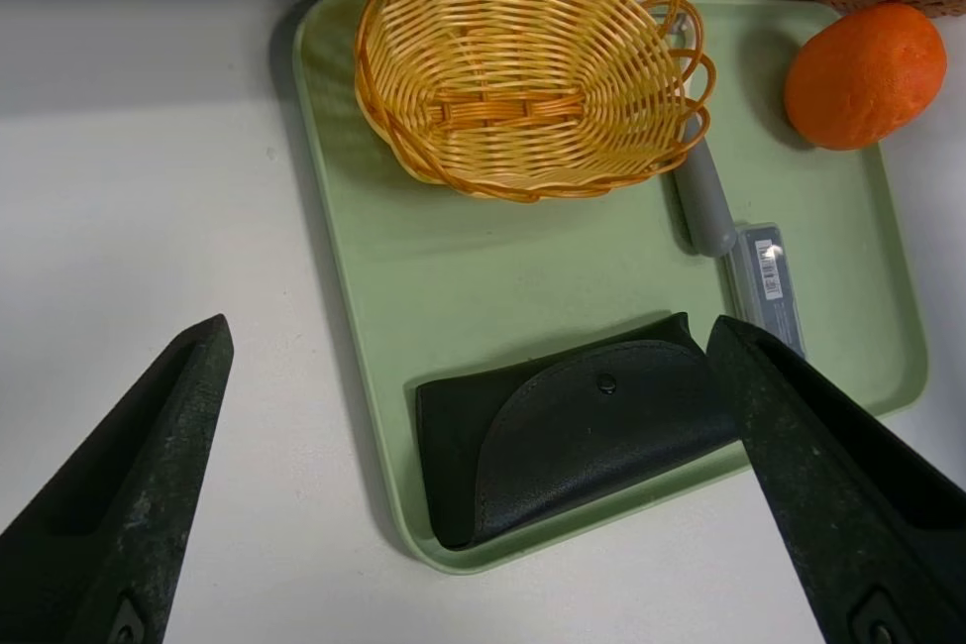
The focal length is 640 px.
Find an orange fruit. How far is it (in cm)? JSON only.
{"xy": [869, 65], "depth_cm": 34.3}
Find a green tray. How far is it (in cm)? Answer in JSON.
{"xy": [485, 280], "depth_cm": 31.0}
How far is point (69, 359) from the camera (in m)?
0.246
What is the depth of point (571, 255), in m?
0.329
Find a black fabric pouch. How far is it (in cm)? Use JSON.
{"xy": [557, 429], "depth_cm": 27.5}
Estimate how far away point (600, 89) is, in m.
0.323
